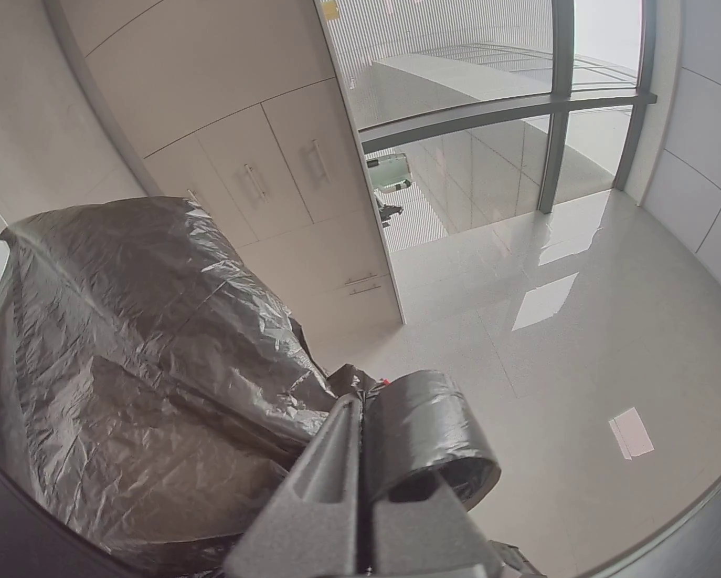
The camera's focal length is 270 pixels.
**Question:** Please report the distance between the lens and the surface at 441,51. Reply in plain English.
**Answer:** From where the picture was taken, the surface at 441,51 is about 96.4 cm away.

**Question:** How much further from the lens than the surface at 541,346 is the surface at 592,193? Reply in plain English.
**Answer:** Depth-wise, the surface at 592,193 exceeds the surface at 541,346 by 47.7 cm.

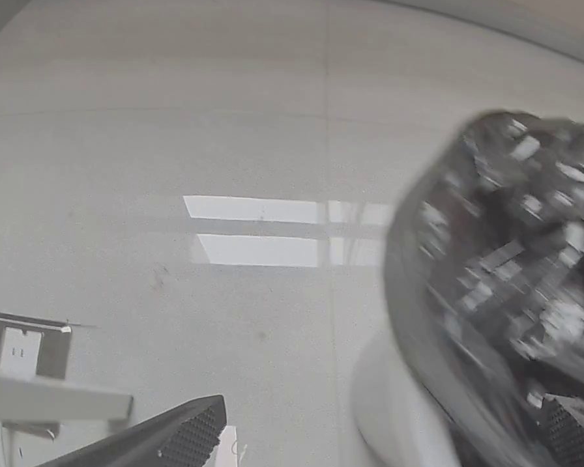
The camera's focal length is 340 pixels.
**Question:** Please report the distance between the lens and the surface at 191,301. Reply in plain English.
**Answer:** From where the picture was taken, the surface at 191,301 is about 35.6 cm away.

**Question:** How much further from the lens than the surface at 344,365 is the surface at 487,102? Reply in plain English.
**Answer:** Depth-wise, the surface at 487,102 exceeds the surface at 344,365 by 21.9 cm.

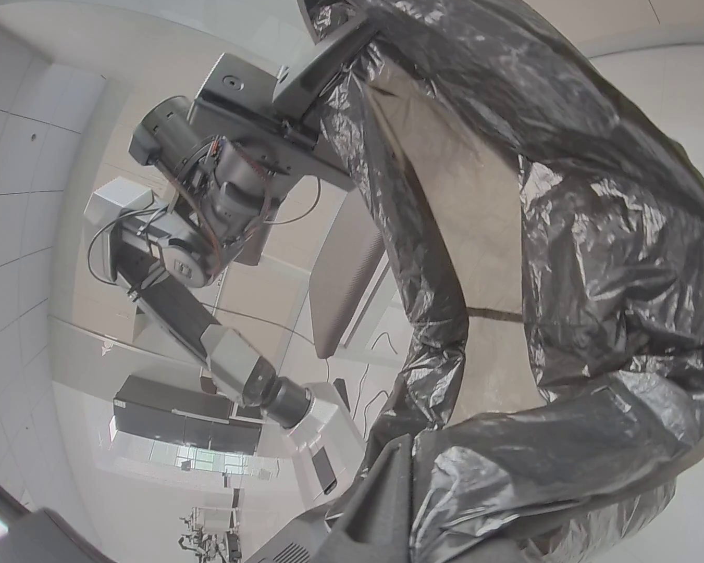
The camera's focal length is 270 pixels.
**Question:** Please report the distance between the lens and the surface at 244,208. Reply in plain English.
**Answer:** From where the picture was taken, the surface at 244,208 is about 18.7 cm away.

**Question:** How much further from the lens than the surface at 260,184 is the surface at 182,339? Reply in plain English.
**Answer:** Depth-wise, the surface at 182,339 exceeds the surface at 260,184 by 23.9 cm.

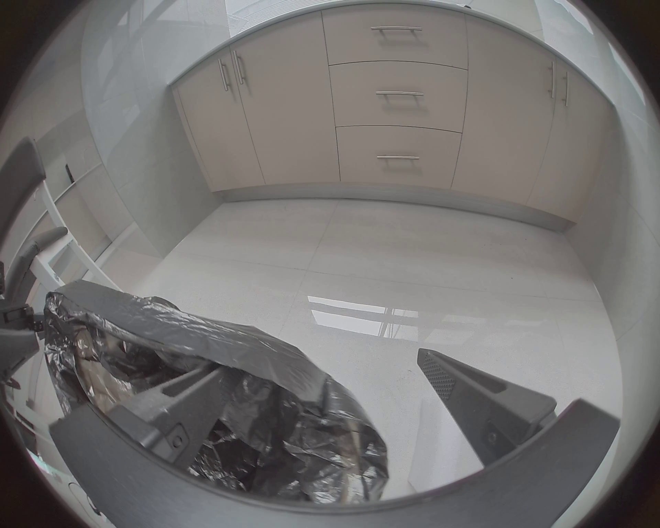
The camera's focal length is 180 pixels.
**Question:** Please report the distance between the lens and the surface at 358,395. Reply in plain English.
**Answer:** From where the picture was taken, the surface at 358,395 is about 29.4 cm away.

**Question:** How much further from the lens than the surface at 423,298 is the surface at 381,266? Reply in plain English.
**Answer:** Depth-wise, the surface at 381,266 exceeds the surface at 423,298 by 9.2 cm.

